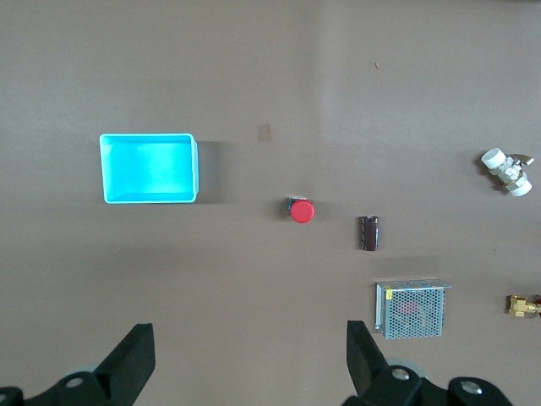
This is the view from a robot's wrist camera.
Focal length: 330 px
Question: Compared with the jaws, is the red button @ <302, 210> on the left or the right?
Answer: right

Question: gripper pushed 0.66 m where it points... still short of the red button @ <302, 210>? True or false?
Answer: False

